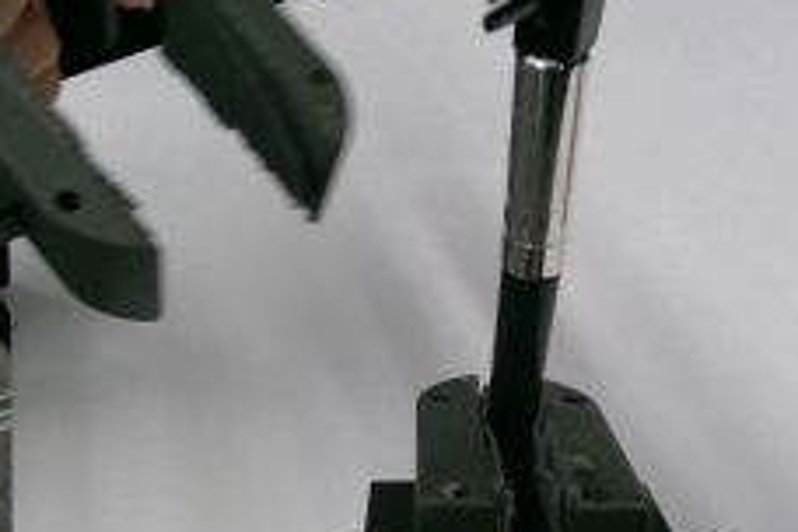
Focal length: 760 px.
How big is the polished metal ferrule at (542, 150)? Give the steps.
Real size ≈ 2.2 cm
Edge pixels: (533, 279), (549, 62)
Size in the image = √((549 − 533)² + (279 − 62)²) = 218 px
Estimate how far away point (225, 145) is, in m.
0.367
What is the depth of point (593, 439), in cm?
8.9
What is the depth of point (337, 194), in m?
0.326
